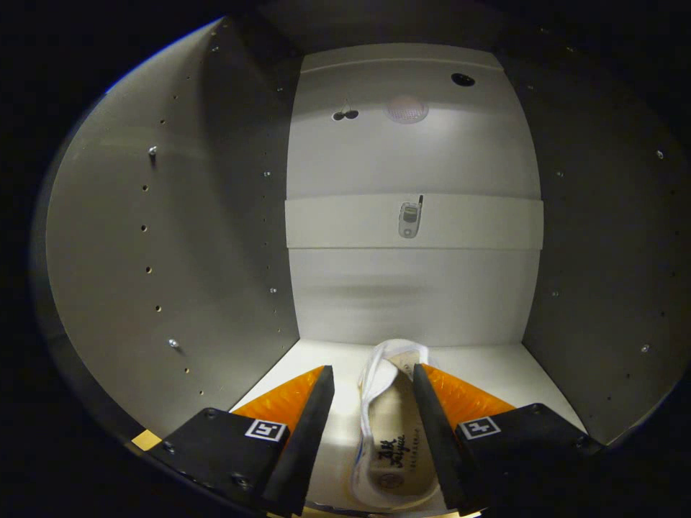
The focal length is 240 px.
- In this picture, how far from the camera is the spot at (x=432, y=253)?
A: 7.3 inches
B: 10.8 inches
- B
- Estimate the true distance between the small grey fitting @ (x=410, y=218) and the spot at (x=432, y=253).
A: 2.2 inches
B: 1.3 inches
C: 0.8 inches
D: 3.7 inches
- A
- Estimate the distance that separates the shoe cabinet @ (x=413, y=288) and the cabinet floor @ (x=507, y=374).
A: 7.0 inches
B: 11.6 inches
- A
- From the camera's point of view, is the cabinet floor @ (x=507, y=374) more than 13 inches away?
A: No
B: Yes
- A
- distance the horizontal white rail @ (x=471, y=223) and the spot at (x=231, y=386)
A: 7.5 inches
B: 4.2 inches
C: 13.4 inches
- C
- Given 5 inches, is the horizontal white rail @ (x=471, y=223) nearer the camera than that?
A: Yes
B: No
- B
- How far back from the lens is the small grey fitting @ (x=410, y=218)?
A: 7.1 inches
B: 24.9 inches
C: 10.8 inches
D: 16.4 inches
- C
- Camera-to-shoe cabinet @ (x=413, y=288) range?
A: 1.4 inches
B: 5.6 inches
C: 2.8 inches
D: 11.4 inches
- D
